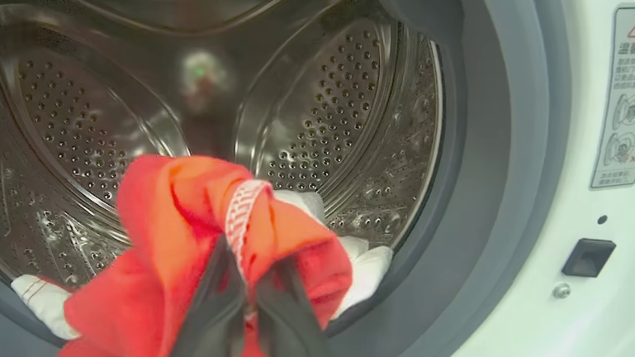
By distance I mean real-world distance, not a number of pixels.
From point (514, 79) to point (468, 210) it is 63mm.
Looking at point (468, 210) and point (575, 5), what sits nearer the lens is point (575, 5).
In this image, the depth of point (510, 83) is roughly 170mm.
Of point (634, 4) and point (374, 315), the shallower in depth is point (634, 4).
